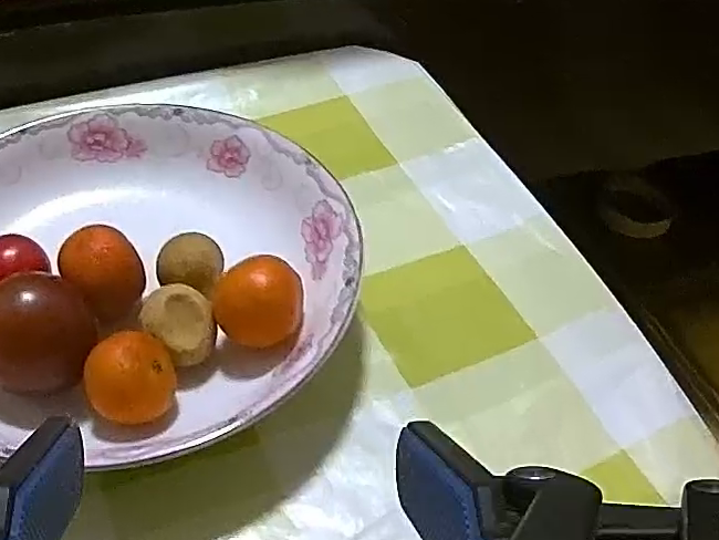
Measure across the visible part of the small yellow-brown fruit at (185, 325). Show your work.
Physical size ≈ 2.8 cm
Edge pixels: (155, 291), (210, 354)
Size in the image = √((210 − 155)² + (354 − 291)²) = 84 px
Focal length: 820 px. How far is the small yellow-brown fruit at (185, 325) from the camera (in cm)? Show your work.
Distance from the camera = focal length × physical size ÷ size in the image = 820 × 2.8 ÷ 84 = 27.3 cm
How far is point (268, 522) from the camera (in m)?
0.243
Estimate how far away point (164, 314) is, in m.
0.270
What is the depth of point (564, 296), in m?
0.305
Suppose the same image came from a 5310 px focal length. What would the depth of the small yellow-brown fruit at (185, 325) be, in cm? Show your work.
Distance from the camera = focal length × physical size ÷ size in the image = 5310 × 2.8 ÷ 84 = 177.0 cm
